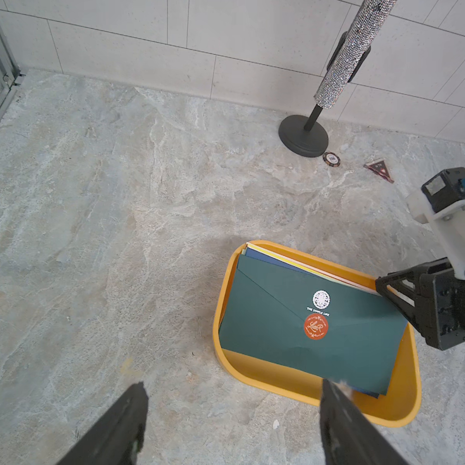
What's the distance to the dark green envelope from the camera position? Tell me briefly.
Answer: That's 30.2cm.
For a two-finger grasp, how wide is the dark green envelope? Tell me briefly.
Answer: About 10.3cm across.
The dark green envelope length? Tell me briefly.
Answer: Estimated 20.5cm.
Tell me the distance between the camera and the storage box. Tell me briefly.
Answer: Somewhere near 29.2cm.
